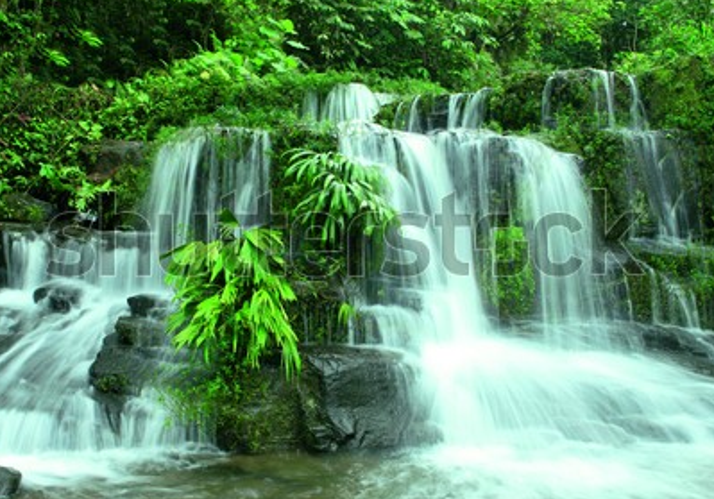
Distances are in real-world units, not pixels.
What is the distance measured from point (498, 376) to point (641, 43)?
1928 cm

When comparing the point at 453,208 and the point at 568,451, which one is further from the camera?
the point at 453,208

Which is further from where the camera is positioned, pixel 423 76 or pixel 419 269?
pixel 423 76

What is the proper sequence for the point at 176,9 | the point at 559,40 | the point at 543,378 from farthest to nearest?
the point at 559,40, the point at 176,9, the point at 543,378

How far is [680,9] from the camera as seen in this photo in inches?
650

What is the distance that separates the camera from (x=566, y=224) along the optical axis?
7.58 metres

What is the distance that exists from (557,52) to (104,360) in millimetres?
19059

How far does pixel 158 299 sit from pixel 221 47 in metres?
7.97

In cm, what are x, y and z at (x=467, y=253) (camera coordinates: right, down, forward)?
(134, 4, 724)

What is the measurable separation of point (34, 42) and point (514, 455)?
9524mm

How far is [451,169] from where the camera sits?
25.8 feet

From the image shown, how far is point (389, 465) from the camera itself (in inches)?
173

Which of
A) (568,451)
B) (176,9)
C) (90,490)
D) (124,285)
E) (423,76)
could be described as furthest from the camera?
(423,76)

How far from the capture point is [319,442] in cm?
467

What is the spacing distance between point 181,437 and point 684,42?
17131 mm

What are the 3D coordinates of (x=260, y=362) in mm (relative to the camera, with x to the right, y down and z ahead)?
(-836, 972, 5099)

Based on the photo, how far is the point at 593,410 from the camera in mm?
5242

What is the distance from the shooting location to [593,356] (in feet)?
20.7

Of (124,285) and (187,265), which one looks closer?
(187,265)

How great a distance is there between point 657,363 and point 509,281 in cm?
174

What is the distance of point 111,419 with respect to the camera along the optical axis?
4804 millimetres

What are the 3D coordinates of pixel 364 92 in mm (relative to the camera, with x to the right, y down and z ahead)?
(130, -3009, 11379)

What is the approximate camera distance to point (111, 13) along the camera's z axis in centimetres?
1146
